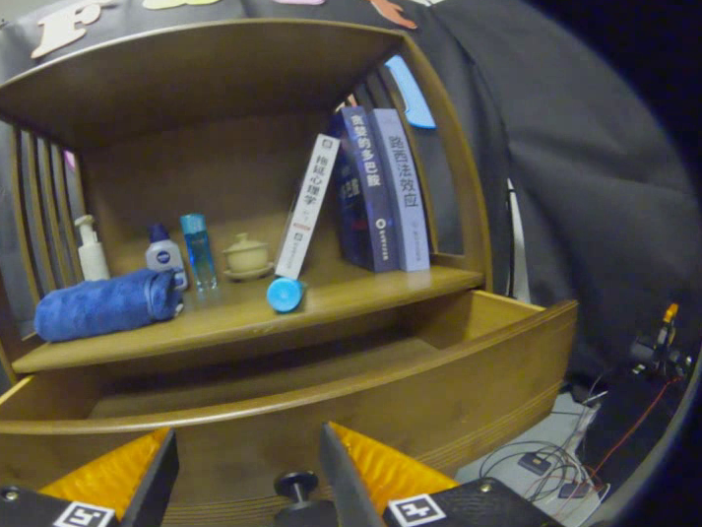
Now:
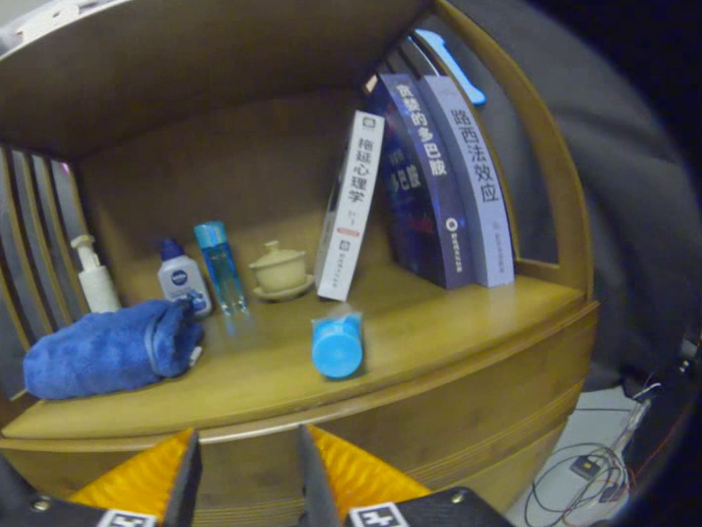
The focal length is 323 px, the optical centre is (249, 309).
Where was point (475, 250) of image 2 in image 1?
[398, 243]
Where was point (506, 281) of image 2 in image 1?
[422, 267]
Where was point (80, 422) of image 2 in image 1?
[88, 349]
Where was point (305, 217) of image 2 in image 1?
[271, 216]
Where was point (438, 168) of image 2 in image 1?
[374, 181]
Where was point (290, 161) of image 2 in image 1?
[263, 169]
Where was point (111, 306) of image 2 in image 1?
[104, 276]
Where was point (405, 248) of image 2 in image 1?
[348, 245]
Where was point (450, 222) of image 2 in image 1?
[379, 221]
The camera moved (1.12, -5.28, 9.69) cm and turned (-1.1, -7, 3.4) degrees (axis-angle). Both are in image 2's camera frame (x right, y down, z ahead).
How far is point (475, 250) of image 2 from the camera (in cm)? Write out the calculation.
Same point in image 1: (398, 243)
Lens distortion: too large to triangulate
Depth by eye ≈ 25.5 cm
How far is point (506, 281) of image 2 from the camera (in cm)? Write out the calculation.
Same point in image 1: (422, 267)
Lens distortion: too large to triangulate
Depth by eye ≈ 23.9 cm
